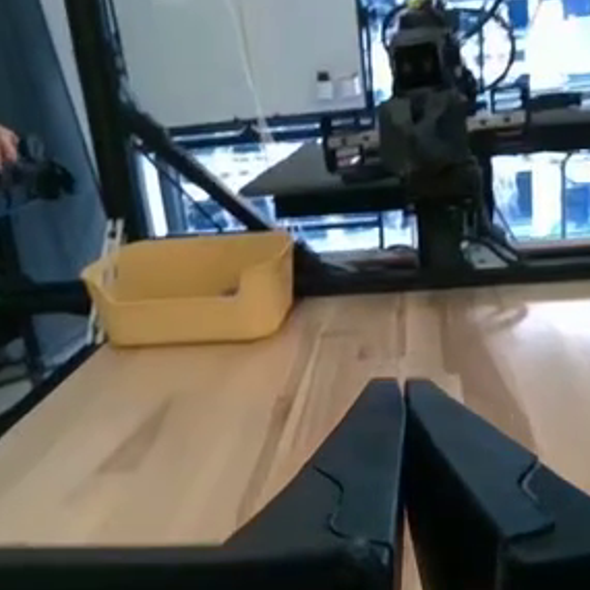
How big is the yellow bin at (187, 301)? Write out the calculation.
Actual span ≈ 19.6 cm
Edges: (91, 296), (291, 284)
Span in the image = sqrt((291 - 91)^2 + (296 - 284)^2) = 200 px
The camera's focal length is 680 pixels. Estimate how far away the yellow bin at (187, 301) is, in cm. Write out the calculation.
Depth = focal length * actual span / span in the image = 680 * 19.6 / 200 = 66.6 cm
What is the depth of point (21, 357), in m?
2.825
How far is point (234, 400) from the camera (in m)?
0.547
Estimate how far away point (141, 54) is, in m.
3.336
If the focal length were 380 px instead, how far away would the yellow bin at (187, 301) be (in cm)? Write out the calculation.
Depth = focal length * actual span / span in the image = 380 * 19.6 / 200 = 37.2 cm
